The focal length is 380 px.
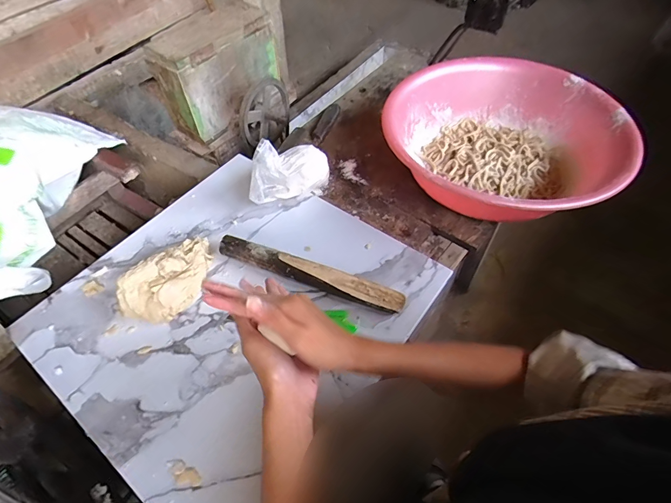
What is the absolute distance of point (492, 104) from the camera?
810mm

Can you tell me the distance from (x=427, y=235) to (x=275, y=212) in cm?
27.8

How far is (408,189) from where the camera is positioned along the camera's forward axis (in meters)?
0.725

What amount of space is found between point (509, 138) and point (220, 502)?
0.788 metres

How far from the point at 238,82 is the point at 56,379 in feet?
2.881

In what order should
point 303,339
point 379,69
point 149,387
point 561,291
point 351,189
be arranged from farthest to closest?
1. point 561,291
2. point 379,69
3. point 351,189
4. point 149,387
5. point 303,339

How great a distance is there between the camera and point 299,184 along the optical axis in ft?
2.245

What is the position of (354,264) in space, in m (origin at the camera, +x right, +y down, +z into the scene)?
(0.032, 0.022, 0.626)

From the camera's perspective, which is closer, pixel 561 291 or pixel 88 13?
pixel 88 13

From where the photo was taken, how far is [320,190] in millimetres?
728

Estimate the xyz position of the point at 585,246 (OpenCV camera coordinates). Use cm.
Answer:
(96.5, -1.8, 145.8)

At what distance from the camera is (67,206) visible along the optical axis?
1053 millimetres

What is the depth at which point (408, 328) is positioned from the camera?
0.556m

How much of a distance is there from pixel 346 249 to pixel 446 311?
3.234 feet

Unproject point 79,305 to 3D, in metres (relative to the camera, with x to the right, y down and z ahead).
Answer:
(-0.402, 0.084, 0.595)

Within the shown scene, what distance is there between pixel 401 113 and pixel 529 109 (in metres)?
0.281

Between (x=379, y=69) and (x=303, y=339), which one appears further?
(x=379, y=69)

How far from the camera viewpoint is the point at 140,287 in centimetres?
54.6

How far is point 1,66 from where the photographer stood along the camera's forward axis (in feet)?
4.084

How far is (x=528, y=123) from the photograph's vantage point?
78.8 centimetres

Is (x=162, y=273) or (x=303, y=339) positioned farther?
(x=162, y=273)

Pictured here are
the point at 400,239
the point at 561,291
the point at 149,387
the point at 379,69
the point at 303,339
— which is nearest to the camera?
the point at 303,339

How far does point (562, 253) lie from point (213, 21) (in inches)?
58.39
